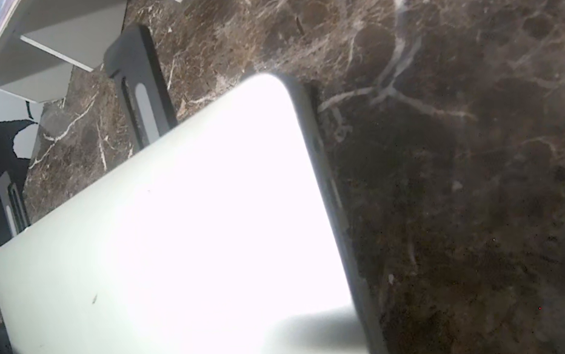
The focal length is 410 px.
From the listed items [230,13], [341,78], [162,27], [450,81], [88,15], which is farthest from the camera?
[88,15]

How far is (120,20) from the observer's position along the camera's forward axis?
0.497 metres

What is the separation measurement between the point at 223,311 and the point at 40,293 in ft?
0.504

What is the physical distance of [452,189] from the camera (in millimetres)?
172

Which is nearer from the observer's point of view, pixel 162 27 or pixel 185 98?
pixel 185 98

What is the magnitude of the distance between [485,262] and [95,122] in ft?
1.526

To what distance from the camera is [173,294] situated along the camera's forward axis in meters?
0.135

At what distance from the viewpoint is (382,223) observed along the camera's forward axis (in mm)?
189

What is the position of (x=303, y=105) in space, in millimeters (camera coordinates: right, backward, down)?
(4, -100, -16)

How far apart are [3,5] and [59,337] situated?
32.3 centimetres

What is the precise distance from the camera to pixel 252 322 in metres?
0.114

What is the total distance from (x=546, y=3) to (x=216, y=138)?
13.9 cm

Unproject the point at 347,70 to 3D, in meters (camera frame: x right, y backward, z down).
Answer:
(0.033, -0.227, -0.053)

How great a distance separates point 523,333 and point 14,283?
0.272 metres

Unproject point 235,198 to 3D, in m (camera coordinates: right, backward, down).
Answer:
(-0.014, -0.112, 0.006)

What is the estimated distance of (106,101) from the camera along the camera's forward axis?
0.482 m

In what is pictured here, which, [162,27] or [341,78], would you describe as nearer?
[341,78]

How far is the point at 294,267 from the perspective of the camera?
0.338 feet

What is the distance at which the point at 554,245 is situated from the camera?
14.4 centimetres

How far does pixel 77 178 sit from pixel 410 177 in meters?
0.443

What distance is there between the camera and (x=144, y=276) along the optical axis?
0.475 ft

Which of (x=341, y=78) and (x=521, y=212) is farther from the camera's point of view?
(x=341, y=78)

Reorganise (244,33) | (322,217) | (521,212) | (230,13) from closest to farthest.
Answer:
(322,217)
(521,212)
(244,33)
(230,13)
